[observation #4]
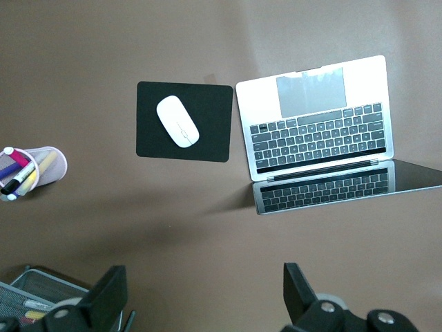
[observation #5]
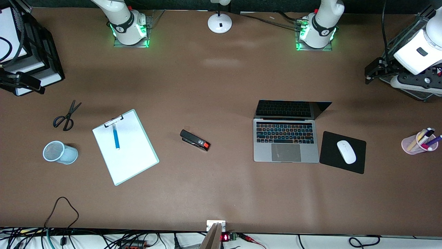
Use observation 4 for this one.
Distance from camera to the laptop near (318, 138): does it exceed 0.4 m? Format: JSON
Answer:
{"result": true}
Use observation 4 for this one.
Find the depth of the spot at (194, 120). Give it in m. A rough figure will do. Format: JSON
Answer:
{"result_m": 0.57}
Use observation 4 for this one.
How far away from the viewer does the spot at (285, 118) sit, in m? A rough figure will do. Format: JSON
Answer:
{"result_m": 0.56}
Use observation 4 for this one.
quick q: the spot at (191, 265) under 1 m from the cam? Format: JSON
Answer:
{"result": true}
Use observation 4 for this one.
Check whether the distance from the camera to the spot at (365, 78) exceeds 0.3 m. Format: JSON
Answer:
{"result": true}
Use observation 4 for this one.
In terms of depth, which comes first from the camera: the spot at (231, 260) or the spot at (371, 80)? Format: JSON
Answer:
{"result": "spot at (371, 80)"}
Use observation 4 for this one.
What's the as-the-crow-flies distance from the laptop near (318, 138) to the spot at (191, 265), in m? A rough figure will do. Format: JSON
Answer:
{"result_m": 0.40}
